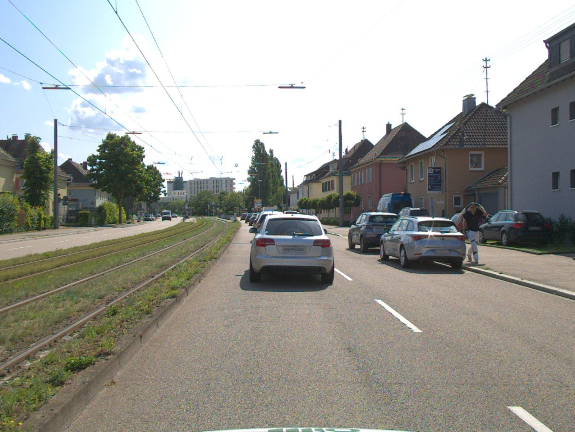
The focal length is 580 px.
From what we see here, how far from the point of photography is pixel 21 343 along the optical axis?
6478 millimetres

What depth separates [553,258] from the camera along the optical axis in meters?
18.4

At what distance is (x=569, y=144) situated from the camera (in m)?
25.0

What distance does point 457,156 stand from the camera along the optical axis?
40.7 meters

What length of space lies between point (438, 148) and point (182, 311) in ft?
113

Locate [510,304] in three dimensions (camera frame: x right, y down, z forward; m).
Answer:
(3.88, 1.46, 10.16)

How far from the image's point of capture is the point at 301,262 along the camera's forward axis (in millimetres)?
11481

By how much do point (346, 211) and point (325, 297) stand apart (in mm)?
66781

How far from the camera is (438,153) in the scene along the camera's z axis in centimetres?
4236

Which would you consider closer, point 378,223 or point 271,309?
point 271,309

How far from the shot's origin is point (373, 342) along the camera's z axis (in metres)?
7.02

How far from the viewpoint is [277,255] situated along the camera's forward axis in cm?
1161

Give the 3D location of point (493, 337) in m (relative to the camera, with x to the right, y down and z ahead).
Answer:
(2.62, 1.46, 7.40)

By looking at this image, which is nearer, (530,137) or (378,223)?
(378,223)

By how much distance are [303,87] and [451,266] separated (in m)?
20.9

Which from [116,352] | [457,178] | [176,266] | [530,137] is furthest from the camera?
[457,178]

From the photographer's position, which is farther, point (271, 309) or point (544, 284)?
point (544, 284)

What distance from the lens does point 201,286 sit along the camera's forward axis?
39.3ft

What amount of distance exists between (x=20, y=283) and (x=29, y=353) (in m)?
6.59

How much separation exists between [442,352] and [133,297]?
5.35 m

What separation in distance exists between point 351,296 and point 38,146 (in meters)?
57.4

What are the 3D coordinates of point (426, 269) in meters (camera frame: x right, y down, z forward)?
(3.92, 1.44, 16.37)

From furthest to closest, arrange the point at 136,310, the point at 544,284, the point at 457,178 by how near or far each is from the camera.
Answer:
the point at 457,178 → the point at 544,284 → the point at 136,310
